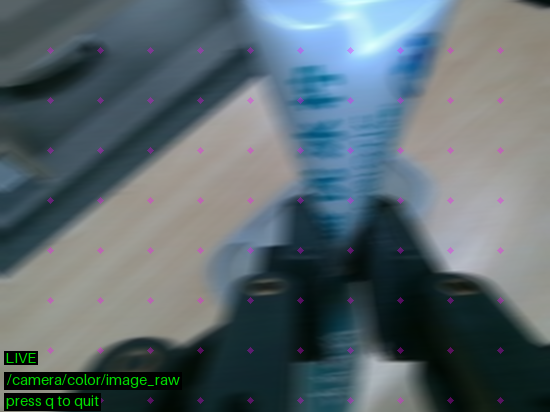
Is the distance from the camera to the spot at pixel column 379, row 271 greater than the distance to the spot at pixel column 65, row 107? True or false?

False

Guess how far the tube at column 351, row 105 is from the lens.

2.6 in

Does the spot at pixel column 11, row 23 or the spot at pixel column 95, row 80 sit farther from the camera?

The spot at pixel column 95, row 80

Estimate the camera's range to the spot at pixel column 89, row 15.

48.9 in

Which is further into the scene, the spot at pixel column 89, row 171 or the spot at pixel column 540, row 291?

The spot at pixel column 89, row 171

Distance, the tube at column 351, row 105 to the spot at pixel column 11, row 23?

55.4 in

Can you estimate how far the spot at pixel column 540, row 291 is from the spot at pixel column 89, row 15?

55.2 in

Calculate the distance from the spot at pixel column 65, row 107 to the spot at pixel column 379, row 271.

73.3 in

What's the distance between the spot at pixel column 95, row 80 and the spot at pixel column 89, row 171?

19.8 in

